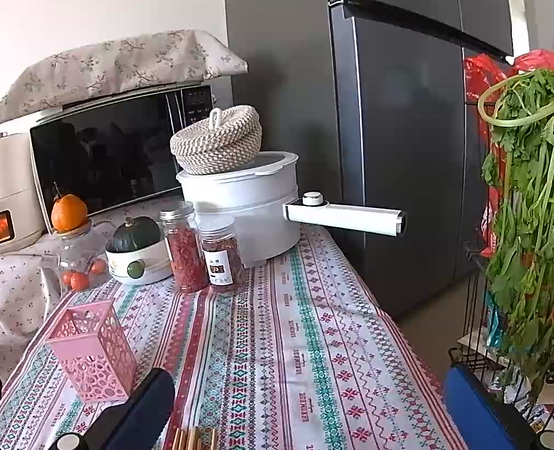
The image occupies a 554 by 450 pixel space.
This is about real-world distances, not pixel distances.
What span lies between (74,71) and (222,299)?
1.976 feet

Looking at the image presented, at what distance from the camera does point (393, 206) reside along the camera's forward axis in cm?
73.7

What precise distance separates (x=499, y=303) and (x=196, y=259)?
1.530 ft

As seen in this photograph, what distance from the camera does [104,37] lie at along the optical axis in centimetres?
87.3

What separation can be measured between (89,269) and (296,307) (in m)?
0.482

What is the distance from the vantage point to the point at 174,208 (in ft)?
1.773

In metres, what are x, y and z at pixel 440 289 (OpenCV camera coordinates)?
(0.509, 0.191, 0.947)

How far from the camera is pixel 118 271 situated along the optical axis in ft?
1.925

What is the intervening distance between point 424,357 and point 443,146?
1.798 ft

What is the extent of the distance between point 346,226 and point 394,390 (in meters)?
0.306

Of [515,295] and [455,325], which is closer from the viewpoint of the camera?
[515,295]

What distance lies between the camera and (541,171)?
160 mm

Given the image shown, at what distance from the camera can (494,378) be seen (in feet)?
1.051

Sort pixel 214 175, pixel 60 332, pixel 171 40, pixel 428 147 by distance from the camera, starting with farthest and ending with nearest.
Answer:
pixel 428 147 > pixel 171 40 > pixel 214 175 > pixel 60 332

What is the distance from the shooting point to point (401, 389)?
295 mm

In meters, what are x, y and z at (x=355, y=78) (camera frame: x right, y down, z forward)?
(0.146, -0.296, 0.614)

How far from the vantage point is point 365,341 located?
389 millimetres

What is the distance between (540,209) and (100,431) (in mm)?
233

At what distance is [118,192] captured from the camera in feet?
2.440

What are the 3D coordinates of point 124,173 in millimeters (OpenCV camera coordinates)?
(-361, -131, 740)

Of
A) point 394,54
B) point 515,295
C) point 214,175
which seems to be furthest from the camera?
point 394,54

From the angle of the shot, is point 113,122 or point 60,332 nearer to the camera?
point 60,332

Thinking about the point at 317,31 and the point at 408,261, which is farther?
the point at 408,261
